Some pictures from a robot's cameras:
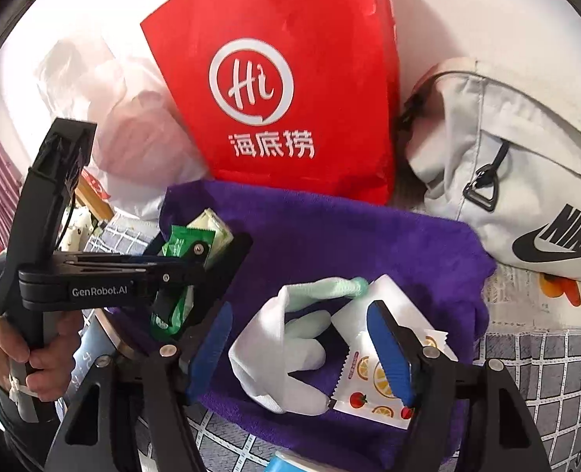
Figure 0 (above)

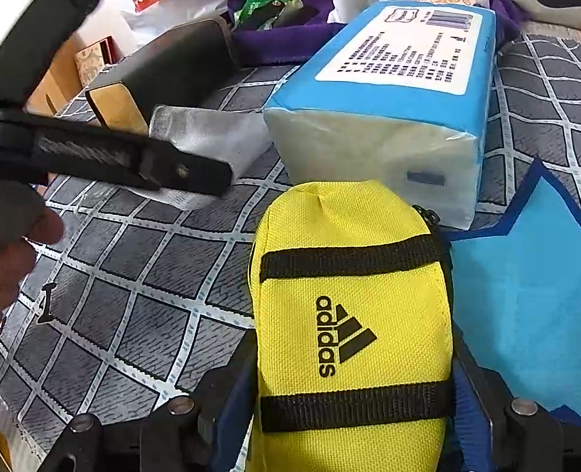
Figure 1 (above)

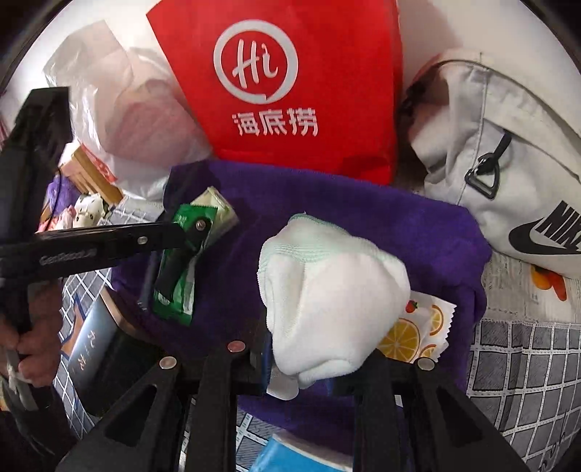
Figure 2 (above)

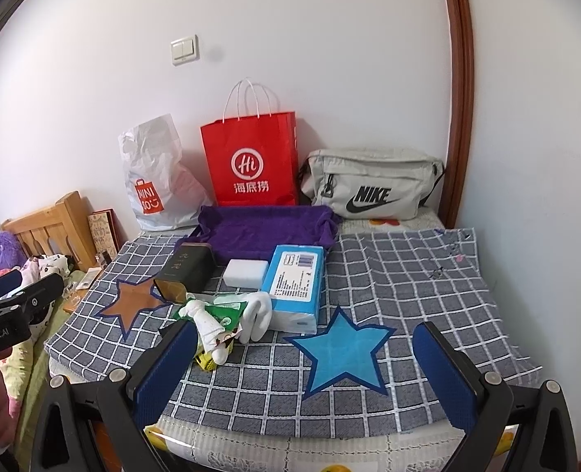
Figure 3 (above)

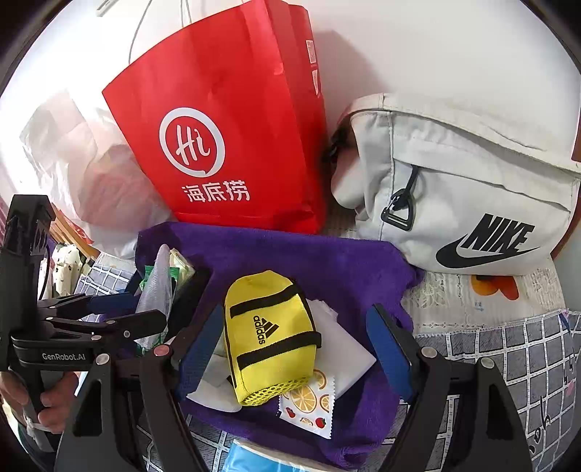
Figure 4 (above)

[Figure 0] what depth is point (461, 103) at 0.131 m
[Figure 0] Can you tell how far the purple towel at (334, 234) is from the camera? 0.240 m
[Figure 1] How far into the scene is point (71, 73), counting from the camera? 0.804 m
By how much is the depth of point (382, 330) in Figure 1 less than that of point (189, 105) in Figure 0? 0.125 m
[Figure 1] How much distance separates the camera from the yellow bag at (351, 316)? 0.098 m
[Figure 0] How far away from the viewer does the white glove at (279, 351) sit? 0.120 m
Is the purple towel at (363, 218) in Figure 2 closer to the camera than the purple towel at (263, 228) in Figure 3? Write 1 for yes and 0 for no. 1
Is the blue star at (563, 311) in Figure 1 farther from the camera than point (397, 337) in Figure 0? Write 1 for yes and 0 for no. 1
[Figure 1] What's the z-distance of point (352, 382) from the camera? 0.088 m
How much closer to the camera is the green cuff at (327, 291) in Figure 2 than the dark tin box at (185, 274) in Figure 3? 0.360 m
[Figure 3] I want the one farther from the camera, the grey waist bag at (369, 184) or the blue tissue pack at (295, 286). the grey waist bag
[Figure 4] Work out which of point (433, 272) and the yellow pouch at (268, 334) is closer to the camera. the yellow pouch at (268, 334)
